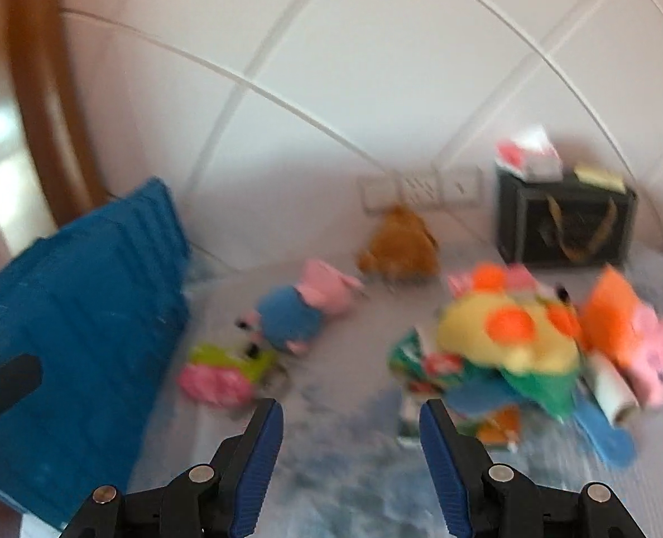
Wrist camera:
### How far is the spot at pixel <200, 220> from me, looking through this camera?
77.3 centimeters

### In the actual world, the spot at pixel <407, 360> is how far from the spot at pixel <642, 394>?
33.9 centimeters

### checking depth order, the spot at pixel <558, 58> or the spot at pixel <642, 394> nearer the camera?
the spot at pixel <642, 394>

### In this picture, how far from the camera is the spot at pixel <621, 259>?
53.4 centimeters

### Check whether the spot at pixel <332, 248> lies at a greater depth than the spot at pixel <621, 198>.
yes

